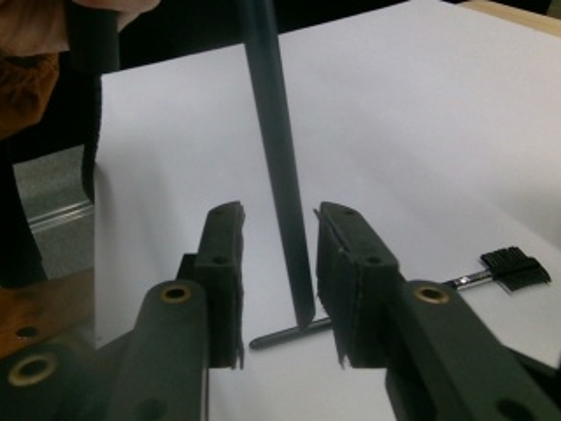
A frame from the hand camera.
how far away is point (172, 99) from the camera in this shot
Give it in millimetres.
415 mm.
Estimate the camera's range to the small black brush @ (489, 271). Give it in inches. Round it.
9 in.
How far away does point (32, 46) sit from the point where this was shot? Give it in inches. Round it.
7 in.
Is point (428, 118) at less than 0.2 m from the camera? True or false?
False.
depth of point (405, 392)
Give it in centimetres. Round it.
7 cm.
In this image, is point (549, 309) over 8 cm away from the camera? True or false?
True.
